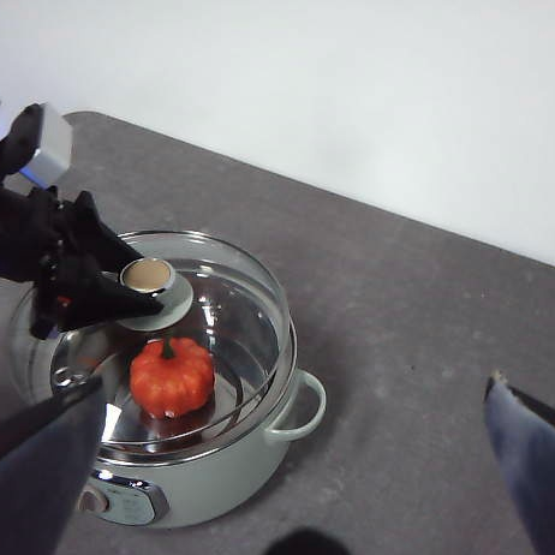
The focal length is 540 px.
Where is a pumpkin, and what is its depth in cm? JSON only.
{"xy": [174, 375], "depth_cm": 51.6}
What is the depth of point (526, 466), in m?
0.111
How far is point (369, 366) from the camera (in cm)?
66.5
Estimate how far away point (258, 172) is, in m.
0.960
